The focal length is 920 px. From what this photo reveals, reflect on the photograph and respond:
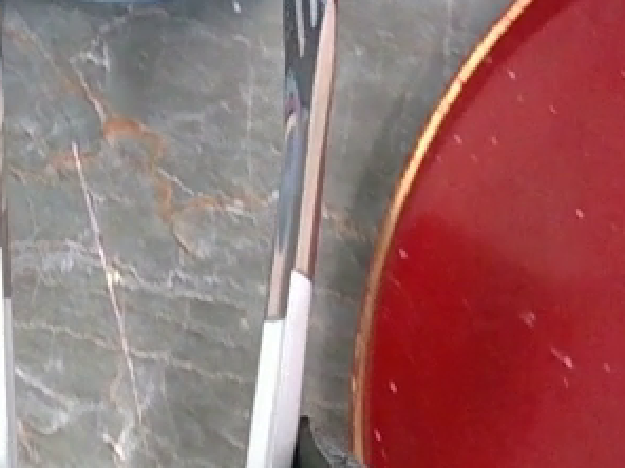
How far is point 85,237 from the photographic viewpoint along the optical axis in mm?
231

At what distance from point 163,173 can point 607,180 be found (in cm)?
11.9

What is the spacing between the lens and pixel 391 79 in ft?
0.85

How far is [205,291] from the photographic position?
237 mm

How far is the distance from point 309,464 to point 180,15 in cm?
15.4

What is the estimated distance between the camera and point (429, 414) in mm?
241

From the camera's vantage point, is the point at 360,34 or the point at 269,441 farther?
the point at 360,34

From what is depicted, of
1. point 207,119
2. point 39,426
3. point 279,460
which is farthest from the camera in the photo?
point 207,119

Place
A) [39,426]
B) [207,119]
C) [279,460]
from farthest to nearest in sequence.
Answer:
[207,119], [39,426], [279,460]

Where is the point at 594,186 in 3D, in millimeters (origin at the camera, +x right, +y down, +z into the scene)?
(73, -12, 263)

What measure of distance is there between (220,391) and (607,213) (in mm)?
114

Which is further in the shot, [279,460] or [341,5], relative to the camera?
[341,5]

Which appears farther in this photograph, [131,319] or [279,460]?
[131,319]

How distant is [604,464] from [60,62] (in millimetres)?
178

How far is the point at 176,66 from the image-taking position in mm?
245

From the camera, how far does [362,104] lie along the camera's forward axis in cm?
25.5

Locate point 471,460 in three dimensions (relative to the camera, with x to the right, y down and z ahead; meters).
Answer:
(0.041, 0.059, 0.242)

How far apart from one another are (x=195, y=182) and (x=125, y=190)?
0.02 metres

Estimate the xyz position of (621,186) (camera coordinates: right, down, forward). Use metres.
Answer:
(0.081, -0.011, 0.265)

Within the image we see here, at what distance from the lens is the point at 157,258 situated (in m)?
0.23

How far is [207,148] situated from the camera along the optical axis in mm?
243

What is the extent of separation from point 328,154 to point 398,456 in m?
0.08

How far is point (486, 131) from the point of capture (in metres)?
0.26
